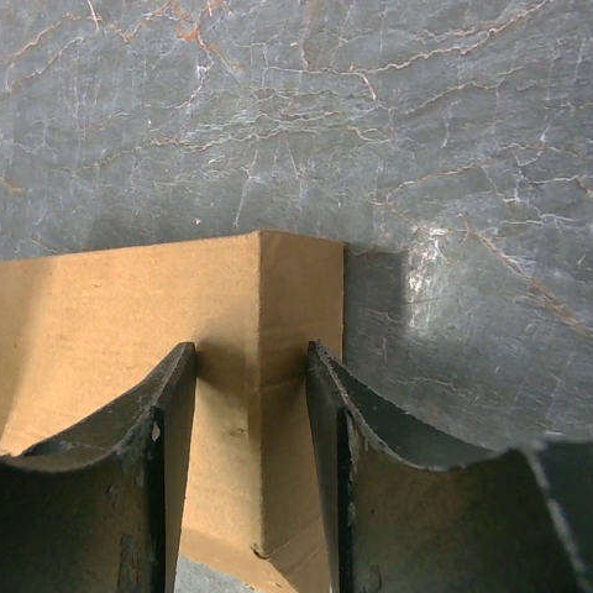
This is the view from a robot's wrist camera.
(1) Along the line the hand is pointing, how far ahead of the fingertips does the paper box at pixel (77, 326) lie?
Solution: Around 3.1 cm forward.
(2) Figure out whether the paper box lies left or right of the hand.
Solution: left
